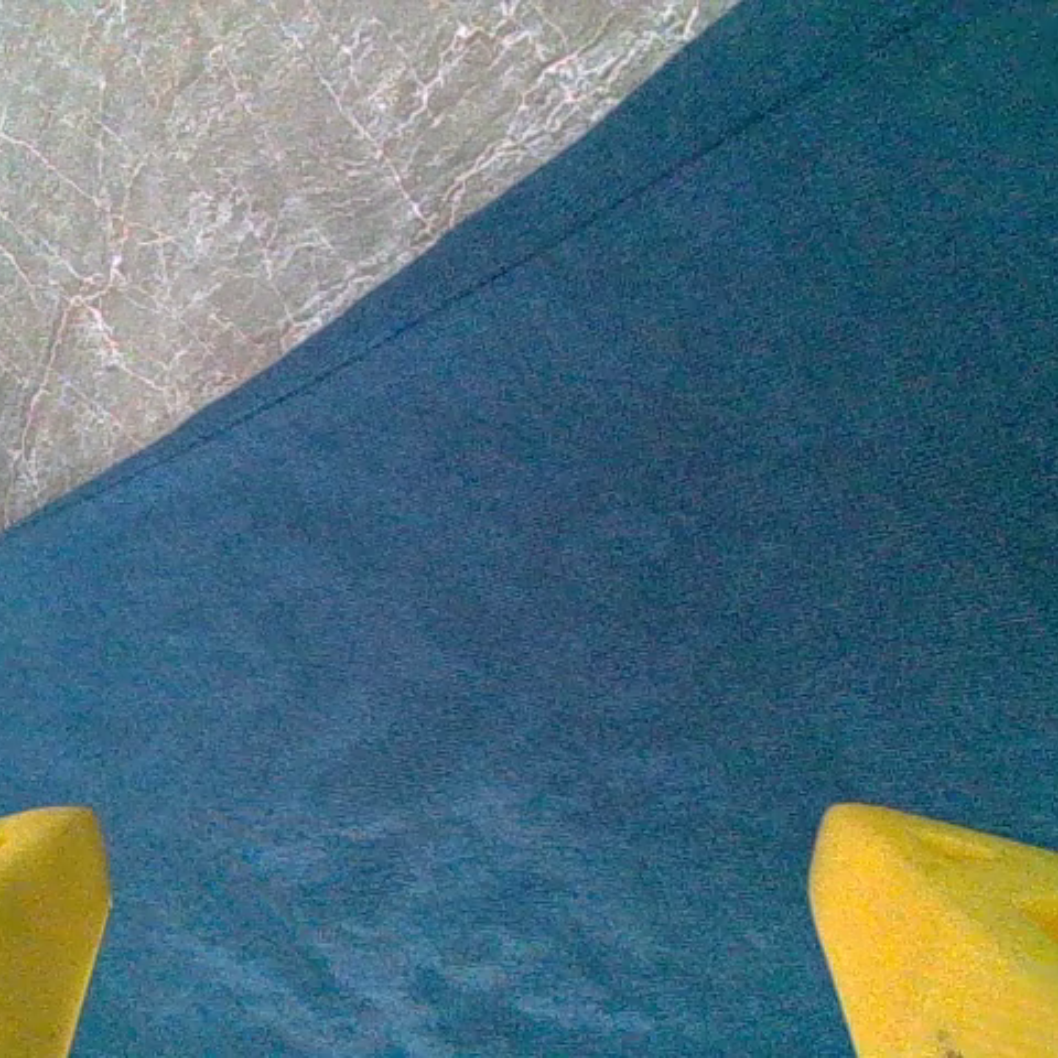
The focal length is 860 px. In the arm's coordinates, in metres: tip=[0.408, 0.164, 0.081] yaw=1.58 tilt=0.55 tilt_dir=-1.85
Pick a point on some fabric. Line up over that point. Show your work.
Fabric: at (706, 508)
Spot straight below the gripper: (639, 644)
Gap right in the picture ≈ 0.009 m
Gap up in the picture ≈ 0.025 m
Picture right, in the arm's axes = (cos(yaw), sin(yaw)) = (cos(1.58), sin(1.58)) = (-0.009, 1.000)
Picture up, in the arm's axes = (-sin(yaw), cos(yaw)) = (-1.000, -0.009)
Move = gap right × picture right + gap up × picture up = 0.009 × (-0.009, 1.000) + 0.025 × (-1.000, -0.009) = (-0.025, 0.009) m
Target = tip + move = (0.408, 0.164) + (-0.025, 0.009) = (0.383, 0.173) m
Distance to move = √((-0.025)² + 0.009²) = 0.027 m
Lined up already (within 0.02 m)? 0.027 ≥ 0.02, so no
